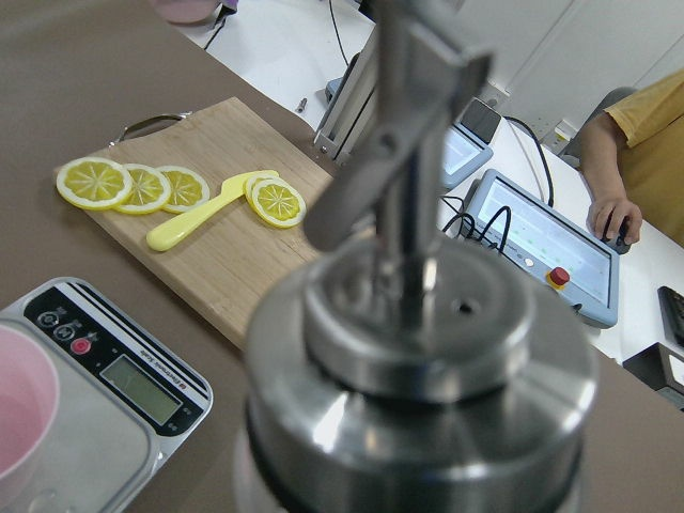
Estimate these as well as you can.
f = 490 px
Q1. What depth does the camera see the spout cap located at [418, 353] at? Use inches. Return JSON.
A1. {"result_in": 4.2}

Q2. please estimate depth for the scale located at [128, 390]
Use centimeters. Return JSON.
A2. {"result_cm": 33.0}

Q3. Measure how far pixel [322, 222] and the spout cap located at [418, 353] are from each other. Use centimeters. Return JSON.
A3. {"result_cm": 3.9}

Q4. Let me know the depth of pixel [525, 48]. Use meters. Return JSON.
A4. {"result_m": 2.164}

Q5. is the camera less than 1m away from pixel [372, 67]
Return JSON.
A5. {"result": true}

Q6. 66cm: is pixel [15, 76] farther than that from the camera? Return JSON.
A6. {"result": false}

